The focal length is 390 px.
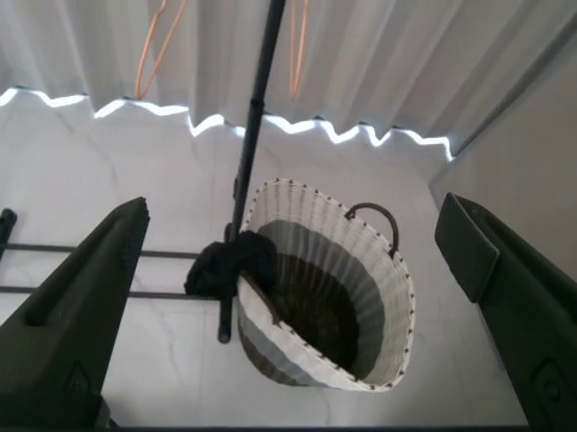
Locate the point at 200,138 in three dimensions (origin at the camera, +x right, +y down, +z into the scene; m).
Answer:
(-0.361, -0.318, 1.575)

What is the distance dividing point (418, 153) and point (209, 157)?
948 mm

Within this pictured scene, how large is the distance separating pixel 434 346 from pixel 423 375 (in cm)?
11.0

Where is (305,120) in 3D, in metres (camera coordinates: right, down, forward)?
(0.075, -0.420, 1.720)

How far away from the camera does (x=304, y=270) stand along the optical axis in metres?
1.21

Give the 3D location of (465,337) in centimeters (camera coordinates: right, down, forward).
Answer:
(59.7, 41.2, 134.4)

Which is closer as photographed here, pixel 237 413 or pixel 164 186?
pixel 237 413

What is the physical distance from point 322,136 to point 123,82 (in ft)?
2.81

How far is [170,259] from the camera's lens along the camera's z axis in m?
1.26

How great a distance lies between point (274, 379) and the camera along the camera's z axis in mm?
1099

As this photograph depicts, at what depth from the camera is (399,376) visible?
0.77m

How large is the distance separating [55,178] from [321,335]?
1059mm

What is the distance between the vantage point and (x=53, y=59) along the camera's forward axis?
138.0 cm

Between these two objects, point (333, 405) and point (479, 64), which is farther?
point (479, 64)

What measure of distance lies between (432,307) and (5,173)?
156.1 cm

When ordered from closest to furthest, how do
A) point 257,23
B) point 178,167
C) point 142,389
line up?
point 142,389, point 257,23, point 178,167

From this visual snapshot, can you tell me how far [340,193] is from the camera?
157.5 centimetres

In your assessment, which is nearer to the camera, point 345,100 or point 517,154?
point 517,154

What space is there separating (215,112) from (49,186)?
0.69 meters

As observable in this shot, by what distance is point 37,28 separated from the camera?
49.99 inches

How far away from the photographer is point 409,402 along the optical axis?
118.3 cm

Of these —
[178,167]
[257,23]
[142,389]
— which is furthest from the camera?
[178,167]

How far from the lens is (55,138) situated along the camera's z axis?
141.5 centimetres
